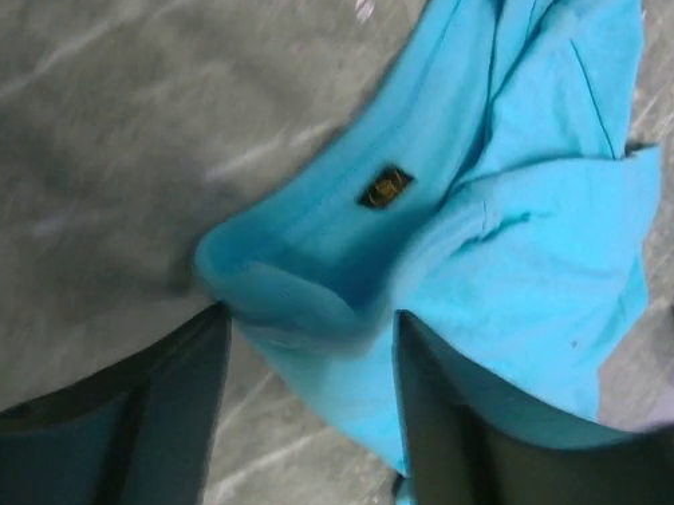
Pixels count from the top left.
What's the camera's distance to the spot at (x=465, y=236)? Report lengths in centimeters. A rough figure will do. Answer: 20 cm.
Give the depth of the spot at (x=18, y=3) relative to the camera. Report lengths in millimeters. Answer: 99 mm.
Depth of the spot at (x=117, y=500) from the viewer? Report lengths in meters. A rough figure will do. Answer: 0.08 m.
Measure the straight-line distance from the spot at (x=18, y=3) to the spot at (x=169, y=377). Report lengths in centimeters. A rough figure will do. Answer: 8 cm.
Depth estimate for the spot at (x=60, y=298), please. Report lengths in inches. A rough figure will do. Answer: 5 in.
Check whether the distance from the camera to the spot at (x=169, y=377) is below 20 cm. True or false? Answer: True.
